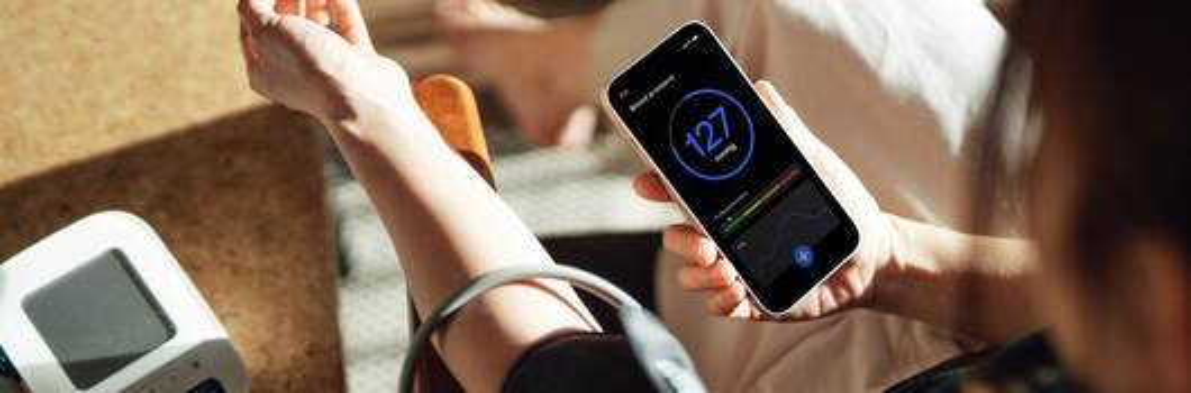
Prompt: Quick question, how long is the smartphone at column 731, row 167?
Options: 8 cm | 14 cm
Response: 14 cm

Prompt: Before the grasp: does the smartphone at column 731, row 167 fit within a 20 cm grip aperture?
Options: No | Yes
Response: Yes

